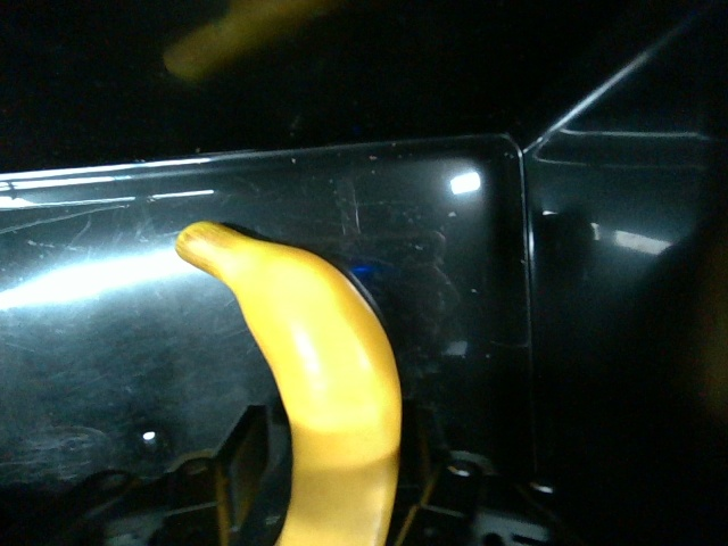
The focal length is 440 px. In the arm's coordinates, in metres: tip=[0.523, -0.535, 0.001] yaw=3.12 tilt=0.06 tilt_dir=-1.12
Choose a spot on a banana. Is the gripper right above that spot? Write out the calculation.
Banana: pixel (320, 336)
Where the gripper would land: (339, 444)
Gap right in the image: about -0.001 m
Gap up in the image: about 0.046 m
Image right, in the arm's axes = (cos(yaw), sin(yaw)) = (cos(3.12), sin(3.12)) = (-1.000, 0.022)
Image up, in the arm's axes = (-sin(yaw), cos(yaw)) = (-0.022, -1.000)
Move = gap right * image right + gap up * image up = -0.001 * (-1.000, 0.022) + 0.046 * (-0.022, -1.000) = (0.000, -0.046) m
New position = tip + move = (0.523, -0.535) + (0.000, -0.046) = (0.523, -0.581) m
Distance to move = sqrt(0.000^2 + (-0.046)^2) = 0.046 m
Lined up (within 0.02 m)? 0.046 >= 0.02, so no
